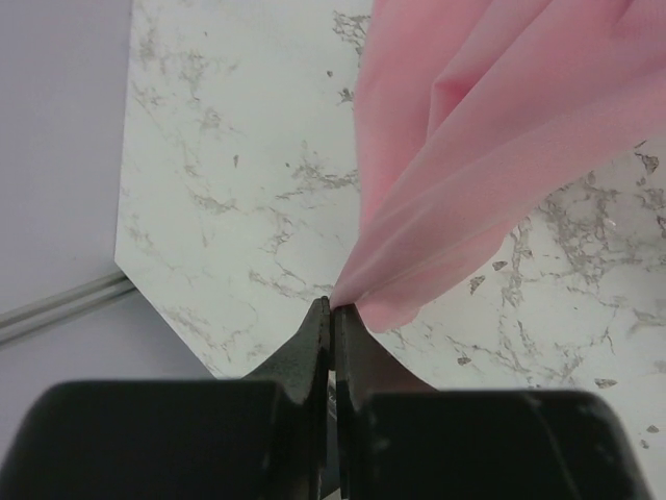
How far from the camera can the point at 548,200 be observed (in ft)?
0.73

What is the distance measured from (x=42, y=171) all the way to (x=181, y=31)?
0.21 metres

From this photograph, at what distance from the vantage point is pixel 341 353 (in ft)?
0.30

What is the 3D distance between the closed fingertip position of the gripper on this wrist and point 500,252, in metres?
0.14

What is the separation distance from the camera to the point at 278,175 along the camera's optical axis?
1.105ft

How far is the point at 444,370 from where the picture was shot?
0.991 ft

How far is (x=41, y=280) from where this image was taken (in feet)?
1.66

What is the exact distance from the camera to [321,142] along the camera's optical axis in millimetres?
300

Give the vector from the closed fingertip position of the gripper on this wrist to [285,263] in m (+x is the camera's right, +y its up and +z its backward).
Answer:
(-0.046, 0.008, -0.218)

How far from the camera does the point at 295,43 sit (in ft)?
0.94

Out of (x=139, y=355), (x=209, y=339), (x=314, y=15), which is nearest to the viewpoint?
(x=314, y=15)

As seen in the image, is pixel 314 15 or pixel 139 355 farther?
pixel 139 355

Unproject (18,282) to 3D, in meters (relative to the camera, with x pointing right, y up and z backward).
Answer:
(-0.381, -0.037, -0.480)

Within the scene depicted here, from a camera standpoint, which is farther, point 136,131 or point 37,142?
point 136,131

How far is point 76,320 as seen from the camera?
1.820ft

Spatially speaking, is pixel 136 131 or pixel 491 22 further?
pixel 136 131

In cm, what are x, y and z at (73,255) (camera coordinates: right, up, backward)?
(-34.1, -0.5, -51.9)

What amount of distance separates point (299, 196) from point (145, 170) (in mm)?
228

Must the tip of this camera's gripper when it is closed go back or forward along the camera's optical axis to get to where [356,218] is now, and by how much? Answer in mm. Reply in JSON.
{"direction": "forward", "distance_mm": 154}

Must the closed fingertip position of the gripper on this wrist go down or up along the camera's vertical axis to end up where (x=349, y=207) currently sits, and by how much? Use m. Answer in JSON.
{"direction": "up", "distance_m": 0.051}

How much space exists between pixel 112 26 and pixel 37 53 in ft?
0.23

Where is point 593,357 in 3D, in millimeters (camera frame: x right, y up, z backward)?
(149, -62, -235)

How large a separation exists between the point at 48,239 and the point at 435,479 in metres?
0.56

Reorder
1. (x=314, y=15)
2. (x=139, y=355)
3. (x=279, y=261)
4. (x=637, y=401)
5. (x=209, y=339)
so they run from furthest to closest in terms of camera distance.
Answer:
(x=139, y=355) > (x=209, y=339) > (x=279, y=261) > (x=314, y=15) > (x=637, y=401)

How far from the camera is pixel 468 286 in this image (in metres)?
0.27

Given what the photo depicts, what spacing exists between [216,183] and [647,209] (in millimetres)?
330

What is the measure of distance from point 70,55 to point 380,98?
30.6cm
